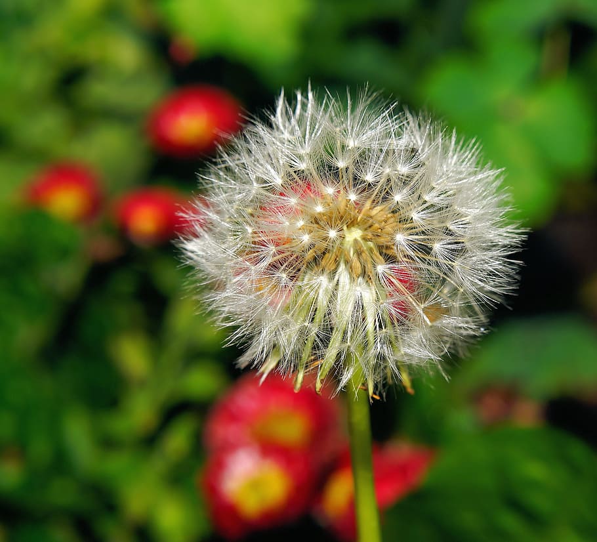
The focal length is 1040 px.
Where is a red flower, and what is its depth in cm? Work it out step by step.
Position in the image: (275, 418)
Opposite edges: (211, 411), (341, 426)
Size in pixels = √((341 - 211)² + (426 - 411)²) = 131 px
Actual size ≈ 2.7 cm
Distance = focal length · actual size / size in pixels = 1040 · 2.7 / 131 = 21.4 cm
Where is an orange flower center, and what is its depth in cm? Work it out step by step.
Position in the image: (262, 491)
Opposite edges: (236, 508), (287, 474)
Size in pixels = √((287 - 236)² + (508 - 474)²) = 61 px
Actual size ≈ 1.2 cm
Distance = focal length · actual size / size in pixels = 1040 · 1.2 / 61 = 20.5 cm
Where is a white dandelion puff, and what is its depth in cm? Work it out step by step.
Position in the image: (353, 241)
Opposite edges: (187, 217), (510, 254)
Size in pixels = √((510 - 187)² + (254 - 217)²) = 325 px
Actual size ≈ 4.4 cm
Distance = focal length · actual size / size in pixels = 1040 · 4.4 / 325 = 14.1 cm
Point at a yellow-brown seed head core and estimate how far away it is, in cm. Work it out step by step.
Position in the image: (348, 235)
Opposite edges: (298, 231), (395, 239)
Size in pixels = √((395 - 298)² + (239 - 231)²) = 97 px
Actual size ≈ 1.3 cm
Distance = focal length · actual size / size in pixels = 1040 · 1.3 / 97 = 13.9 cm
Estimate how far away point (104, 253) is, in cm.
26.7
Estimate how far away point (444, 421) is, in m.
0.230
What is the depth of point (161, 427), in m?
0.238
